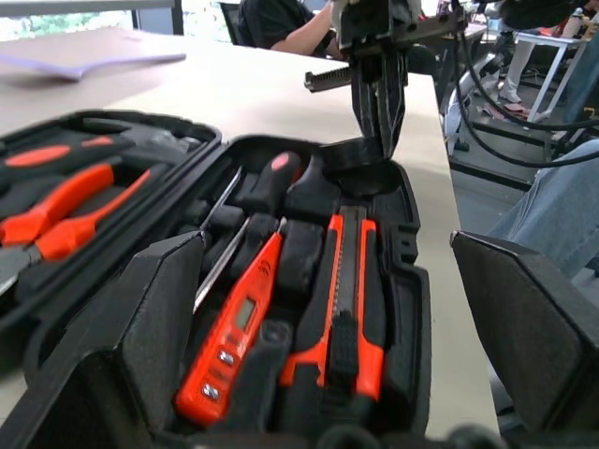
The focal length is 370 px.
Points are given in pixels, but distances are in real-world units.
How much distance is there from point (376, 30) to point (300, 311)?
0.187m

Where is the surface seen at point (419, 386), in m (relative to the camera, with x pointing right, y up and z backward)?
(0.043, -0.057, -0.130)

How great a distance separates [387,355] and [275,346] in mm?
45

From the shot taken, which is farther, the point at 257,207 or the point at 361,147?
the point at 361,147

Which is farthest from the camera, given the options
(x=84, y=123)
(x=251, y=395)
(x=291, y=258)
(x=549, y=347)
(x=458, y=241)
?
(x=84, y=123)

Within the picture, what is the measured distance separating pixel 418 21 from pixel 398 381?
226 millimetres

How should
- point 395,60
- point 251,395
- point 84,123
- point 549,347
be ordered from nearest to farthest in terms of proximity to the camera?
point 549,347 < point 251,395 < point 395,60 < point 84,123

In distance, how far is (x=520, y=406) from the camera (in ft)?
0.230

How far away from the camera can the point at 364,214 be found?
0.237m

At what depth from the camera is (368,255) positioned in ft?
0.663

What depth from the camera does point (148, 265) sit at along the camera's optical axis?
0.073 m

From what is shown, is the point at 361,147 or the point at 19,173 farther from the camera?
the point at 361,147

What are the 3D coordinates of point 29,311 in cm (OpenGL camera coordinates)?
(-10.2, -3.2, -13.8)

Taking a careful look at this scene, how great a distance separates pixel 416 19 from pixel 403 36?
21 millimetres

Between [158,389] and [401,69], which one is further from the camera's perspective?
[401,69]

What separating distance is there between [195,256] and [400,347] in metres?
0.096

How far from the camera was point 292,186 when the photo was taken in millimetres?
251

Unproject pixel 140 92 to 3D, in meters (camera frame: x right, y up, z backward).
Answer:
(-0.200, 0.171, -0.464)

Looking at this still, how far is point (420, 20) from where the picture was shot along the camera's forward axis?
247 mm

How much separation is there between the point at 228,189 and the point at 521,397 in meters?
0.208

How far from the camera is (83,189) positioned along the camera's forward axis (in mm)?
220

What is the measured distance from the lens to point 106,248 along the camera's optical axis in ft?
0.568

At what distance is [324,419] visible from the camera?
0.423ft
